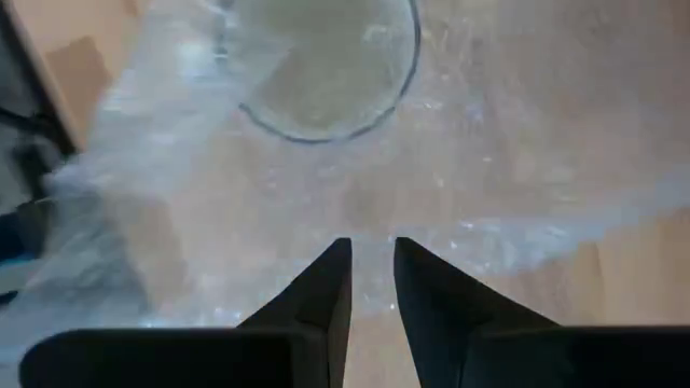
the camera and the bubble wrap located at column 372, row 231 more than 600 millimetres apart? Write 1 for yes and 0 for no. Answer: 0
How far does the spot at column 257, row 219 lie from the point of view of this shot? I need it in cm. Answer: The spot at column 257, row 219 sits about 27.6 centimetres away.
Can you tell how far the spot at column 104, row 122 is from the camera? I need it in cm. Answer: About 27.0 centimetres from the camera.
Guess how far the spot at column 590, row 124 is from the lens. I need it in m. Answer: I'd estimate 0.240 metres.
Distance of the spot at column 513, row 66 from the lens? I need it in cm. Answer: Depth: 23.6 centimetres.
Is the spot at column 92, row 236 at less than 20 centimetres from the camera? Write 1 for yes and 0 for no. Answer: 0
